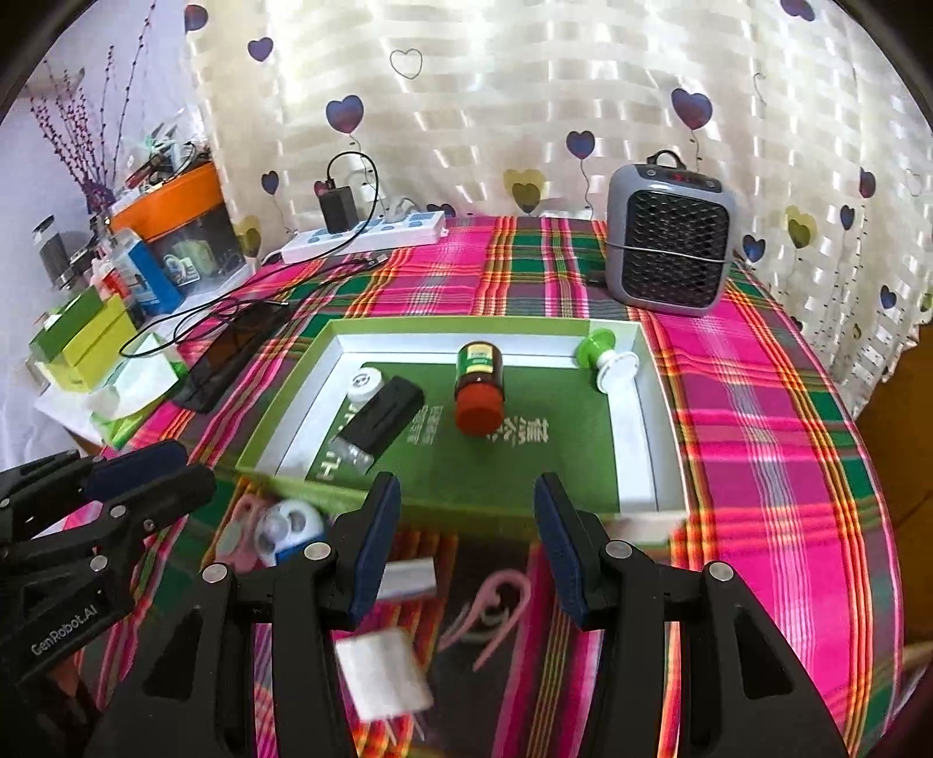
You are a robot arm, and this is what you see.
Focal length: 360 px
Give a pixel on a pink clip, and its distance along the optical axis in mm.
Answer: column 491, row 599, 146 mm
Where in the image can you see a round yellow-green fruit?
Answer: I don't see the round yellow-green fruit anywhere in the frame.
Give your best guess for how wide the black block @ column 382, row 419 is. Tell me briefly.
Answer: Side to side, the width of the black block @ column 382, row 419 is about 28 mm.
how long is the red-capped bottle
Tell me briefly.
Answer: Lengthwise, the red-capped bottle comes in at around 61 mm.
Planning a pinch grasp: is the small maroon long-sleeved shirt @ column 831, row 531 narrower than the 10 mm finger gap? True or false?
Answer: I don't see any small maroon long-sleeved shirt in this image.
